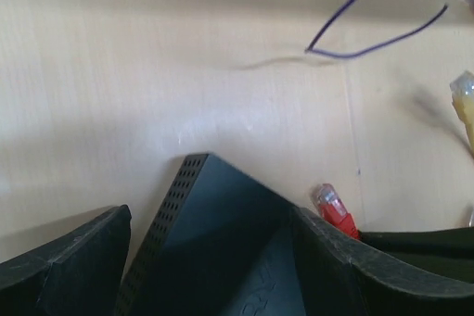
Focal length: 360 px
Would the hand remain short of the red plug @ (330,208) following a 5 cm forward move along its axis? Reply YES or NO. NO
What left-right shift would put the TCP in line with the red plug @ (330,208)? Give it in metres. right: 0.063
